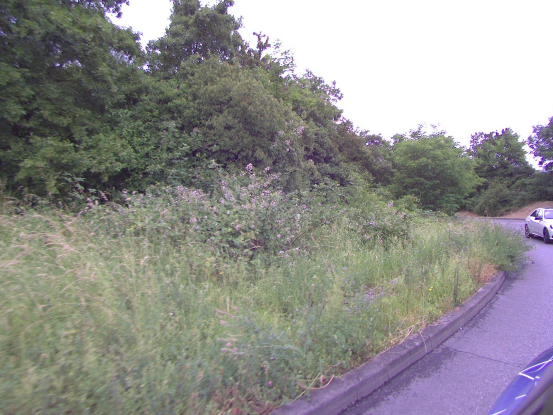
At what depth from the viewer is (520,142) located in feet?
138

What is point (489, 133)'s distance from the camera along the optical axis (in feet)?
152

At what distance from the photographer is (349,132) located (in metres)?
19.6

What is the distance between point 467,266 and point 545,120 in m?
40.3

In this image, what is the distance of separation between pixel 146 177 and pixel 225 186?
2.75 metres

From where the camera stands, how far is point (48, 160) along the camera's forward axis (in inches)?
272

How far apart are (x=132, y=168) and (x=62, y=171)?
2.14m

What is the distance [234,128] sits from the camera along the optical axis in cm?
853

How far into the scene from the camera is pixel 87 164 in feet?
23.8

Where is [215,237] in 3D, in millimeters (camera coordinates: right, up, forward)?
(-893, -419, 4919)

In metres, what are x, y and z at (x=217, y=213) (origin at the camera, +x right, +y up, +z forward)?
(-1.07, -0.11, 6.08)

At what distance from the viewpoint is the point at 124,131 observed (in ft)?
28.8

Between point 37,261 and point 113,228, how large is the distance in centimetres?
223

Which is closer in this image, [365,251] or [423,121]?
[365,251]

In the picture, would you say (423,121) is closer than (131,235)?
No

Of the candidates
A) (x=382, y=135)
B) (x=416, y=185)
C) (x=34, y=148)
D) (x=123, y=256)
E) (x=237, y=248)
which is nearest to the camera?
(x=123, y=256)

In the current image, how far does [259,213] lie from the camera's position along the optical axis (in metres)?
5.89

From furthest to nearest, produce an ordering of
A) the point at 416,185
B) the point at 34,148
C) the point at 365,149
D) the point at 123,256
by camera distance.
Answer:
1. the point at 365,149
2. the point at 416,185
3. the point at 34,148
4. the point at 123,256

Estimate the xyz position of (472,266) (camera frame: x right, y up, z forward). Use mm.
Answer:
(4090, -1188, 7496)

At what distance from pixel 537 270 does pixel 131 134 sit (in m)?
10.6

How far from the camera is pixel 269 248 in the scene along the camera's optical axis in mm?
5793

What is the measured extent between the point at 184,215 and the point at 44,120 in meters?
4.32

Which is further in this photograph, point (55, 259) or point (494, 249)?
point (494, 249)
